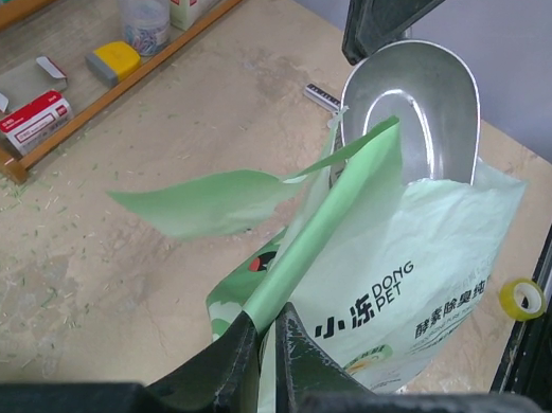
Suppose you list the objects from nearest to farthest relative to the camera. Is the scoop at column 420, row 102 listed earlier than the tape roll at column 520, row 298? yes
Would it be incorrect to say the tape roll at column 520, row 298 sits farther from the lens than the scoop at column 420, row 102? no
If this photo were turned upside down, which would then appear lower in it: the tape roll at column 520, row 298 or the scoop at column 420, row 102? the scoop
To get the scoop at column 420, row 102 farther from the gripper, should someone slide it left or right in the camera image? right
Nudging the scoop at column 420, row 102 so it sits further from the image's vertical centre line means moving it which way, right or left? right
